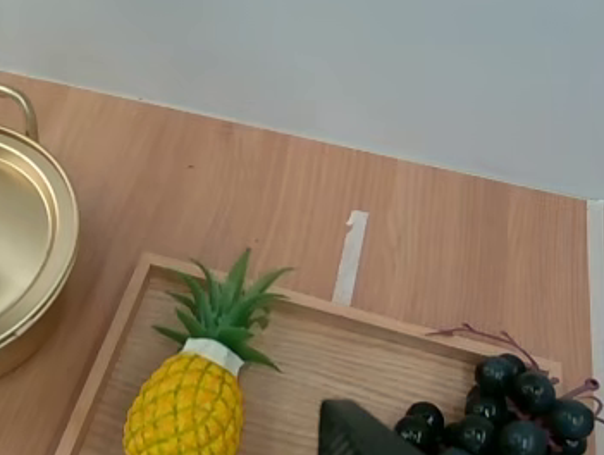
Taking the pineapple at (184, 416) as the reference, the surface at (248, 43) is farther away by 5.7 in.
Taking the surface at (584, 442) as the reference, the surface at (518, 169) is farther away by 5.8 in.
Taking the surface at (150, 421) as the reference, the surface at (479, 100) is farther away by 5.8 in.
